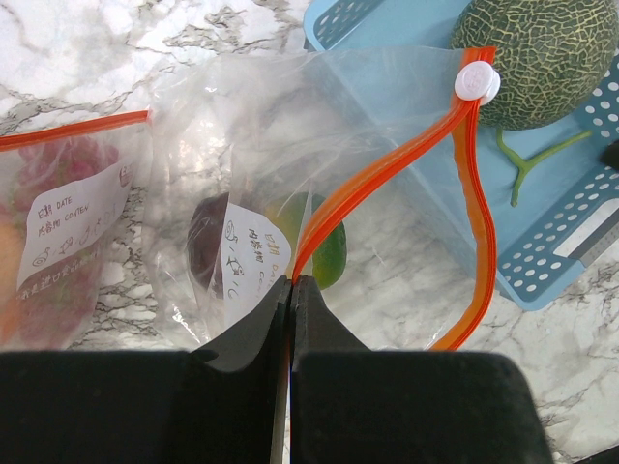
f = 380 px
> Is the separation between the surface at 142,119 and the camera under 700mm? (yes/no)
Yes.
> What's the camera-distance offset of the surface at 145,270 beyond the surface at 86,231? In millimeters, please.
Approximately 83mm.
> Which one is more in the foreground, the surface at 156,225 or the surface at 590,267?
The surface at 156,225.
> How far off is the surface at 352,228 from whoever took this picture? In millimeters, please.
Approximately 366mm.
> What's the range from the camera to the surface at 430,228? In millimeters, please.
Approximately 371mm.
